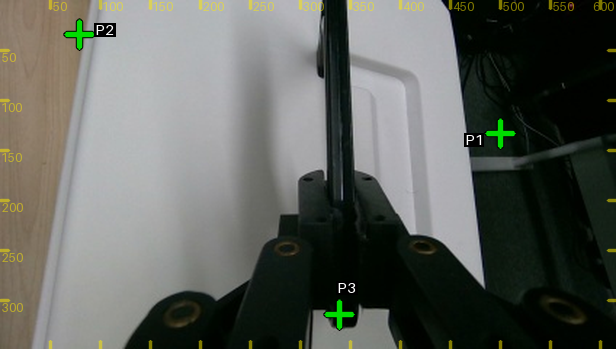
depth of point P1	159 centimeters
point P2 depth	31 centimeters
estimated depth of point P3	8 centimeters
